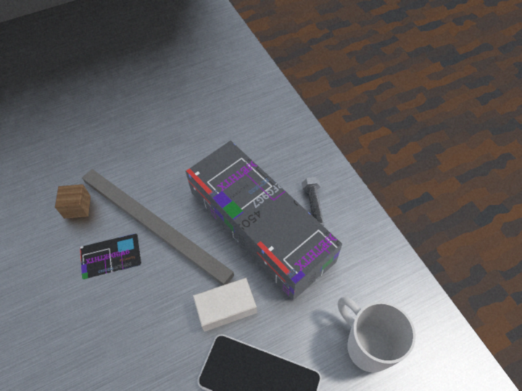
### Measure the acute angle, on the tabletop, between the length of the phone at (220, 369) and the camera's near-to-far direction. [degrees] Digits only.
68

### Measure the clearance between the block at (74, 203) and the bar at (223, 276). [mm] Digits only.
12

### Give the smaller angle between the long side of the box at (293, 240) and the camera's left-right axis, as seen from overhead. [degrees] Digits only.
49

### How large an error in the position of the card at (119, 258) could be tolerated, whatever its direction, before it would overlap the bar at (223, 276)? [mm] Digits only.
15

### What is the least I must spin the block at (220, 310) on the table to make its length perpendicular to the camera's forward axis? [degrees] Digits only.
19

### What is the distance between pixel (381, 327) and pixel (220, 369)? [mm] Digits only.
217

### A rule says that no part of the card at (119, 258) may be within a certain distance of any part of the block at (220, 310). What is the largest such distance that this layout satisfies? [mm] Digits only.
102

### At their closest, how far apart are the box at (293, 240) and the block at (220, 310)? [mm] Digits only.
33

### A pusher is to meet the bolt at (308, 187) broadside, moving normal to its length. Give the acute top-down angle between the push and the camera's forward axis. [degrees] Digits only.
84

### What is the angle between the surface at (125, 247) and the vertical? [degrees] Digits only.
90

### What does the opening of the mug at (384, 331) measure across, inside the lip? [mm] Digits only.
65

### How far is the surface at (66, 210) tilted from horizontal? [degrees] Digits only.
90

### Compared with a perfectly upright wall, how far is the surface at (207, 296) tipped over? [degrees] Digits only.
90

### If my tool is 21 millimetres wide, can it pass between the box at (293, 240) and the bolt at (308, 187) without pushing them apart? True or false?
false

